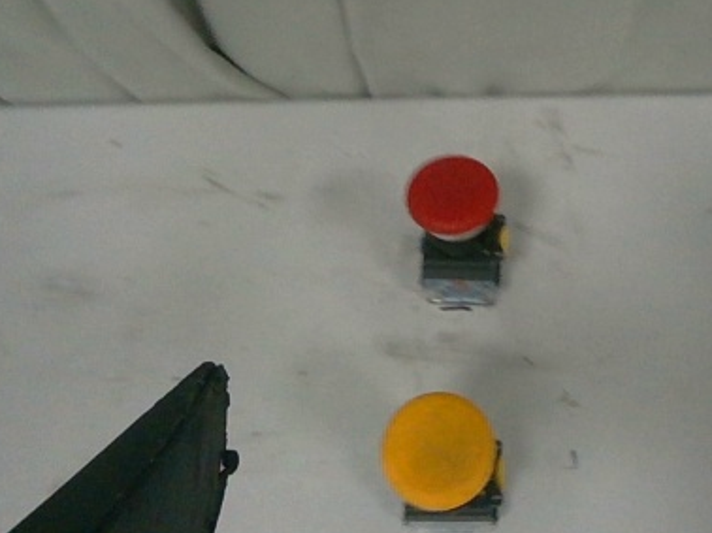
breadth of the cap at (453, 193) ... 4 cm
